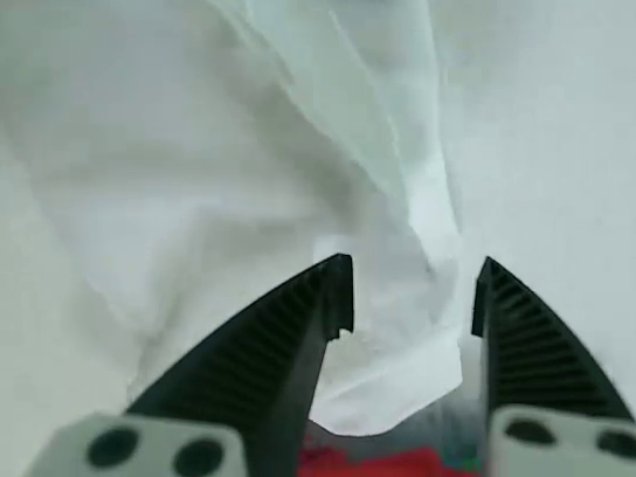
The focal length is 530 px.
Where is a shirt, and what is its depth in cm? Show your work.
Position in the image: (229, 151)
Edges: (27, 176), (447, 176)
Apparent size = 447 - 27 = 420 px
Real size ≈ 12.2 cm
Distance from the camera = focal length × real size / apparent size = 530 × 12.2 / 420 = 15.4 cm
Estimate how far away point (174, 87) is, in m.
0.146
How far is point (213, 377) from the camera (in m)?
0.089
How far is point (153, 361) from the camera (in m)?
0.173
